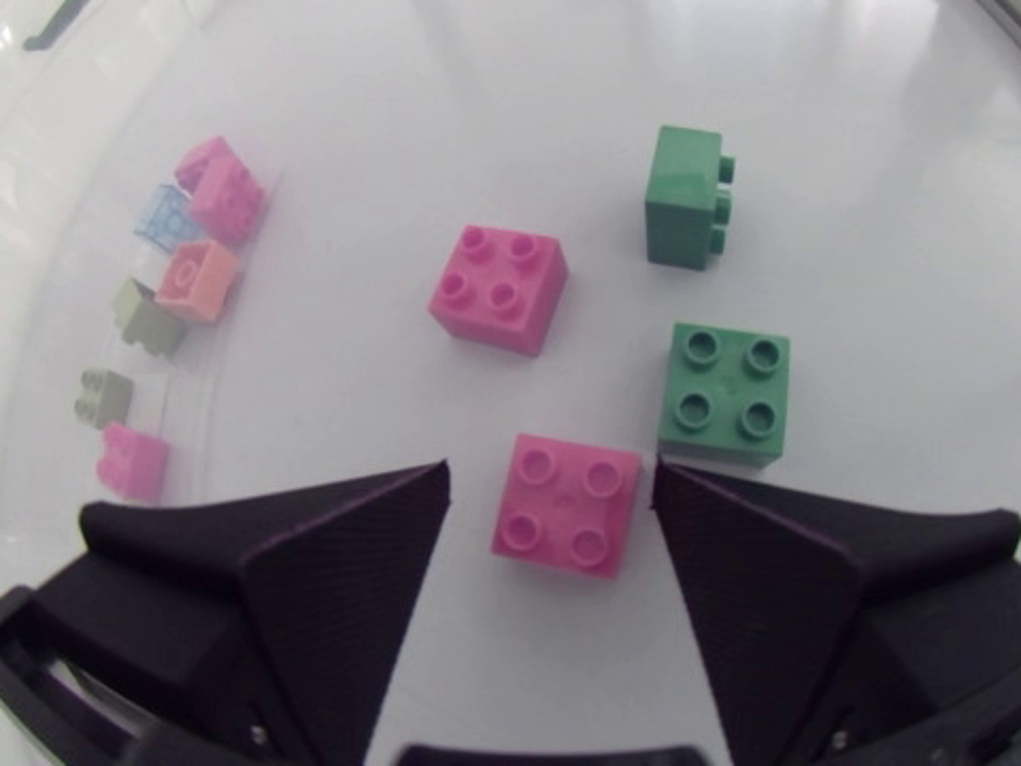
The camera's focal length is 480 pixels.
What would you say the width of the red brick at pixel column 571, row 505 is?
It measures about 3.1 cm.
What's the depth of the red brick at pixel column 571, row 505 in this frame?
Looks like 11.0 cm.
